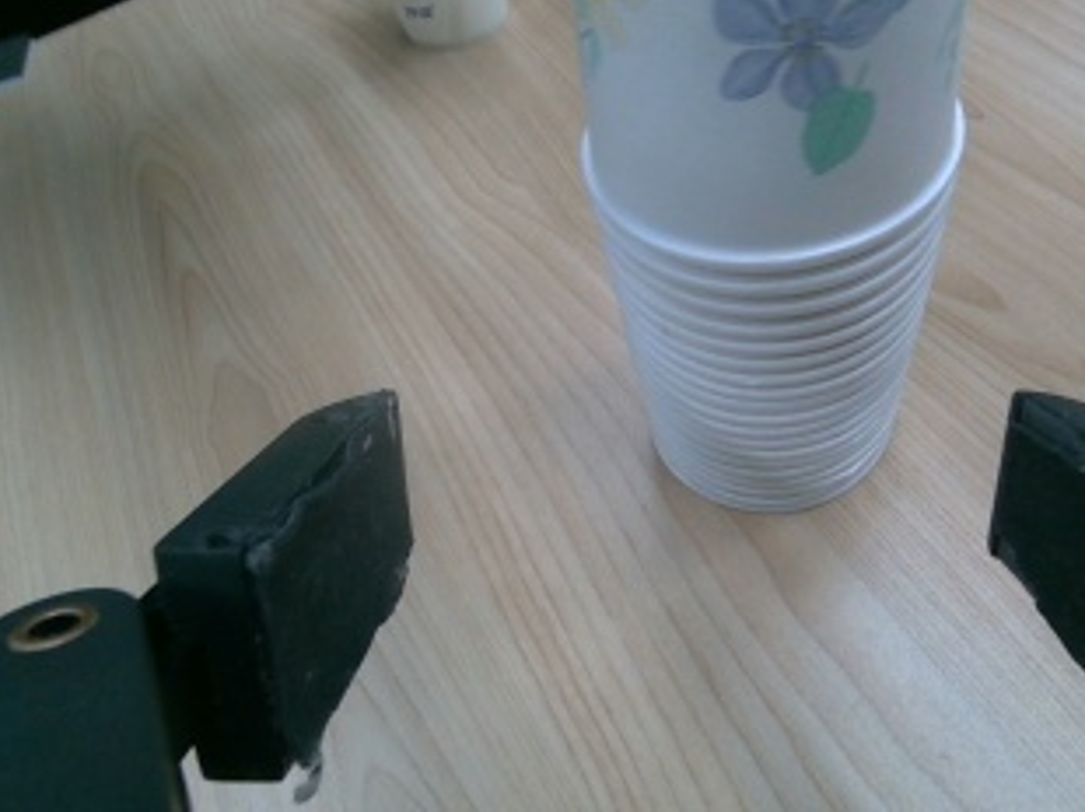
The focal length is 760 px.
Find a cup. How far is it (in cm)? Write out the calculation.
Location: (453, 22)
Endpoints: (397, 8), (505, 8)
Span in pixels = 505 − 397 = 108 px
Physical span ≈ 5.0 cm
Distance from the camera = focal length × physical span ÷ span in pixels = 760 × 5.0 ÷ 108 = 35.2 cm
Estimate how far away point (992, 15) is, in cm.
32.1
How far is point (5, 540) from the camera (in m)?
0.246
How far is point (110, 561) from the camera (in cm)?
23.5
